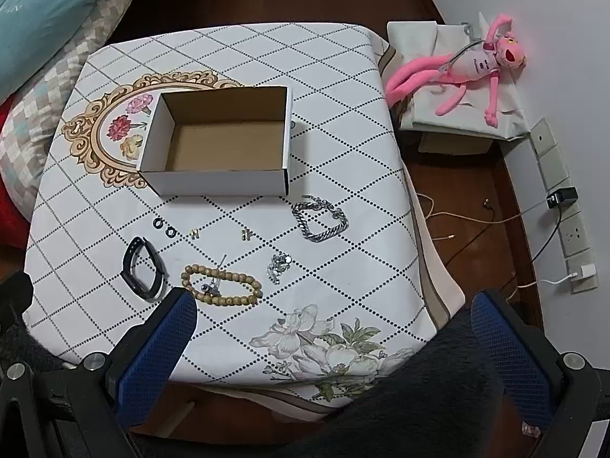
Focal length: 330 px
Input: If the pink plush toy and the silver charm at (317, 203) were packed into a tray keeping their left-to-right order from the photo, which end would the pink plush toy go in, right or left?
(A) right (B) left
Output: (A) right
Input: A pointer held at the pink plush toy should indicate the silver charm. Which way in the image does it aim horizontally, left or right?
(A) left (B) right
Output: (A) left
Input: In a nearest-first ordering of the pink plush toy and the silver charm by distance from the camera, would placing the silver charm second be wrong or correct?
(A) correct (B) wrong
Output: (B) wrong
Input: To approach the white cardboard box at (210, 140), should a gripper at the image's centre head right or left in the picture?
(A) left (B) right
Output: (A) left
